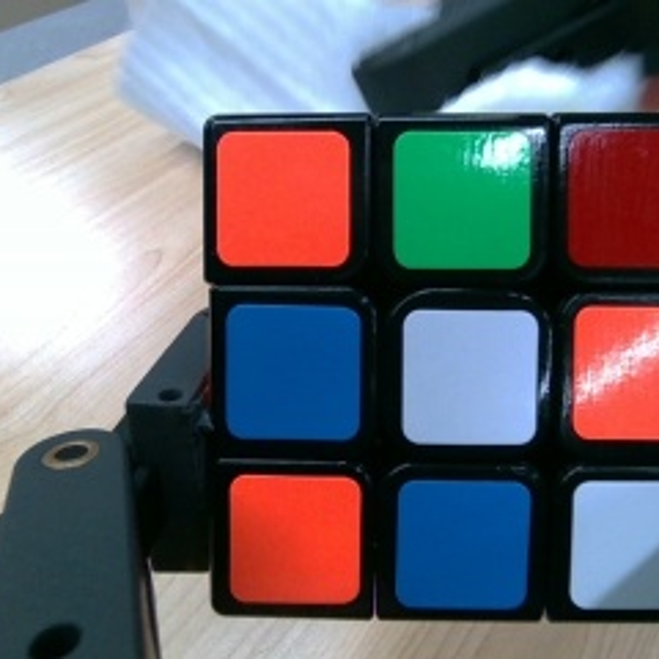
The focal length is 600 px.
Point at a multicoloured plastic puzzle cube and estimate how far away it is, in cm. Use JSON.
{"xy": [465, 262], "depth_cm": 7.1}
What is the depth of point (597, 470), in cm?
7.2
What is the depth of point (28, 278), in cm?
27.6
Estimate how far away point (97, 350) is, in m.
0.244
